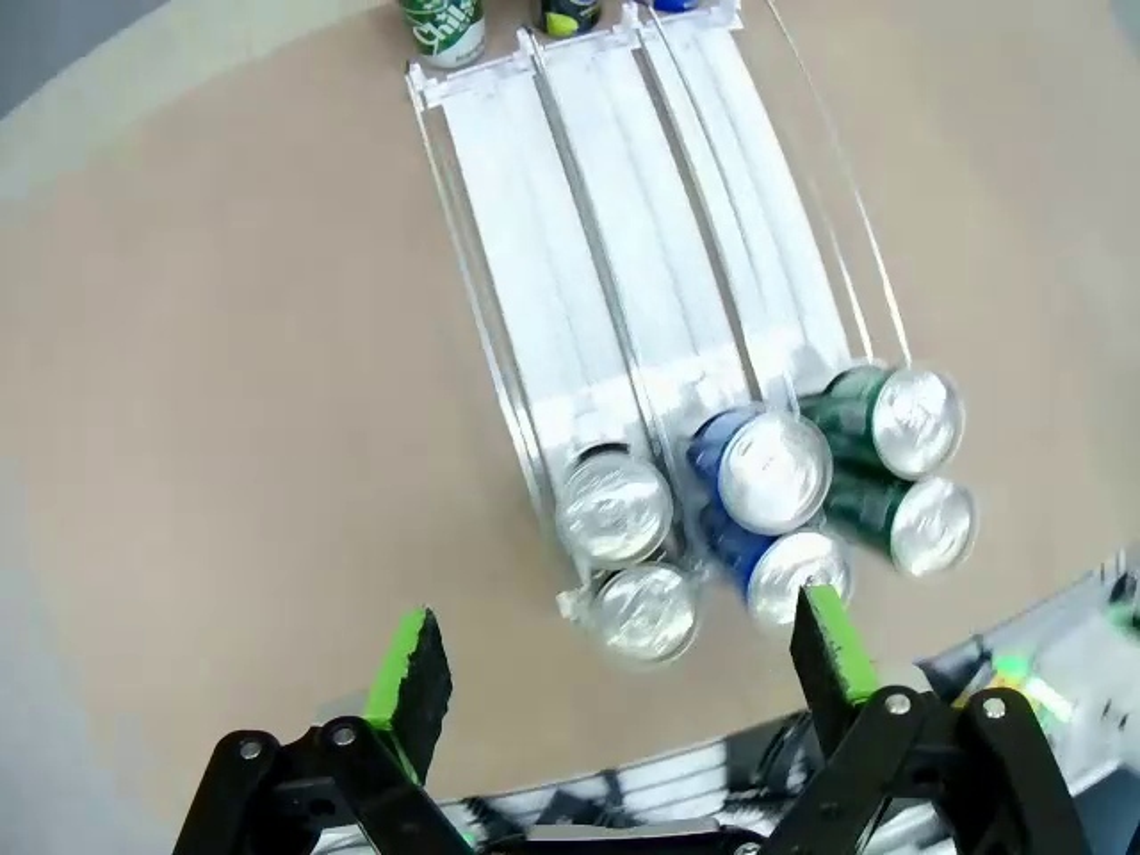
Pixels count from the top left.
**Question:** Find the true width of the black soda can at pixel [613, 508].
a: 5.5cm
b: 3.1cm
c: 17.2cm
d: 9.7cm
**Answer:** a

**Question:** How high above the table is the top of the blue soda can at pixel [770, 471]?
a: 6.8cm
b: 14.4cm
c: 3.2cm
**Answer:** b

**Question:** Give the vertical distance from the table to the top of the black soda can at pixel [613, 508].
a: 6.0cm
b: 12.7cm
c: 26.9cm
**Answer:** b

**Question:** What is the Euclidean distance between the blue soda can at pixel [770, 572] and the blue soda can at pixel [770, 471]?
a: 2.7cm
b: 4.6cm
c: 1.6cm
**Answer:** b

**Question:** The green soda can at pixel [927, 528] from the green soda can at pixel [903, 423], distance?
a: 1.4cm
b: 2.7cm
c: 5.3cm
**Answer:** c

